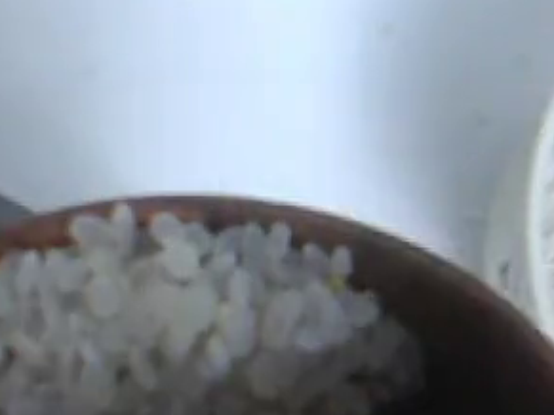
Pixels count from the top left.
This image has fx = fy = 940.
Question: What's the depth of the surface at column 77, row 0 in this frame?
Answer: 22.7 centimetres from the camera.

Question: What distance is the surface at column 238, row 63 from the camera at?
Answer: Estimated at 24.0 centimetres.

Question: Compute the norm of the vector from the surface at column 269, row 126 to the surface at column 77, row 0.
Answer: Best guess: 5.7 centimetres.

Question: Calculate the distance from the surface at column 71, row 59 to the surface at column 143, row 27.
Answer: The distance is about 2.0 centimetres.

